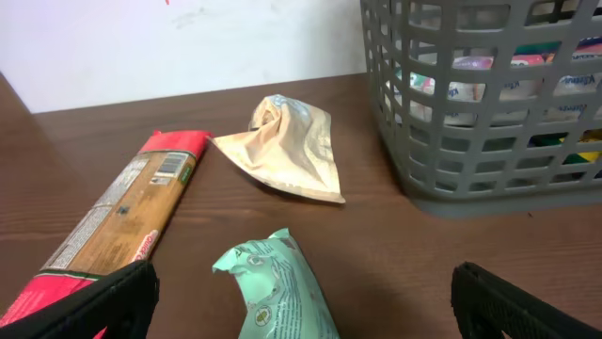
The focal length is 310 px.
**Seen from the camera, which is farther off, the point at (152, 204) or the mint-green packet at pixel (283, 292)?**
point at (152, 204)

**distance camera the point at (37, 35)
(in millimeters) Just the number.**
539

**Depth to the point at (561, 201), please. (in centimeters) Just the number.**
29.0

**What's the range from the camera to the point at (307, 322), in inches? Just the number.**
7.8

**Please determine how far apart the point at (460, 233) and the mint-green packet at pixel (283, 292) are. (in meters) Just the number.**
0.183

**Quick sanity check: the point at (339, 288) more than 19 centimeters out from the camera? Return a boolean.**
True

